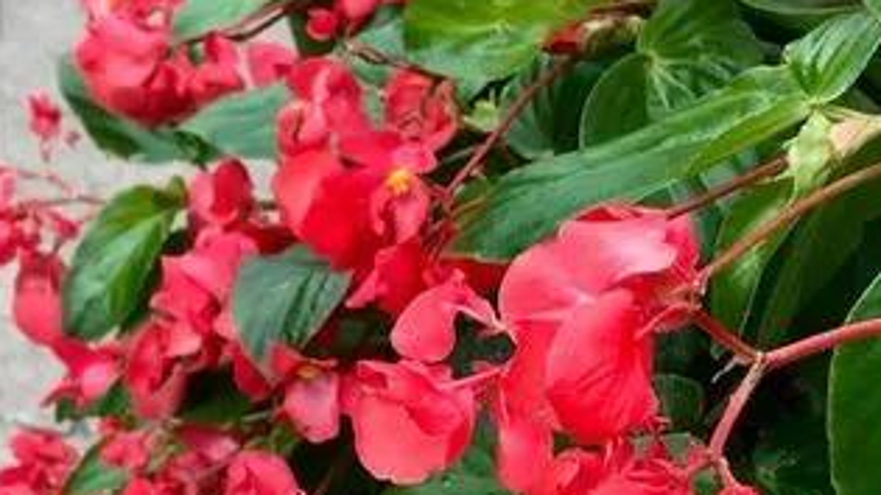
[request] What depth would a depth sensor at the camera report for the green leaf at 636,163 (cm)?
[reply] 98.2
[request] Give me the range from the camera to the plant stem at 818,202. [cm]
[reply] 90.3
